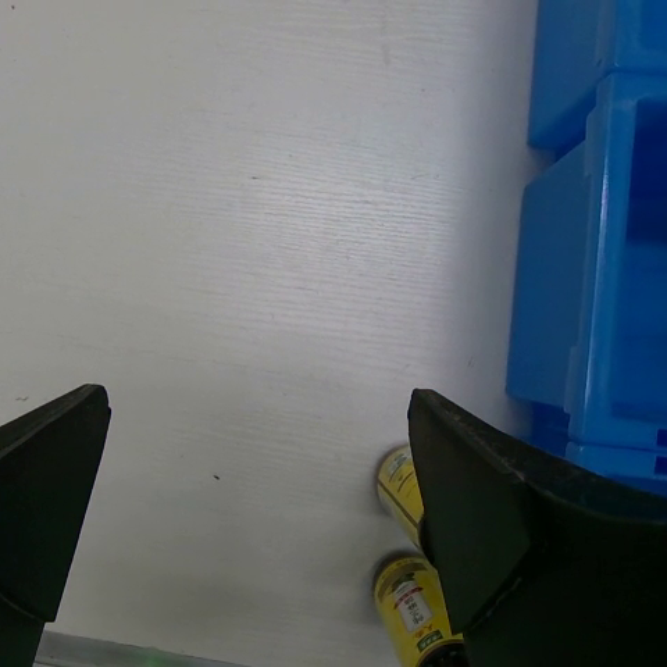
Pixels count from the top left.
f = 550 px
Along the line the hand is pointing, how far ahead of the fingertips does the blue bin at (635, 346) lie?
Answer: Roughly 4.8 in ahead of the tips.
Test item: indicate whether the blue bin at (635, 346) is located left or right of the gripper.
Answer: My answer: right.
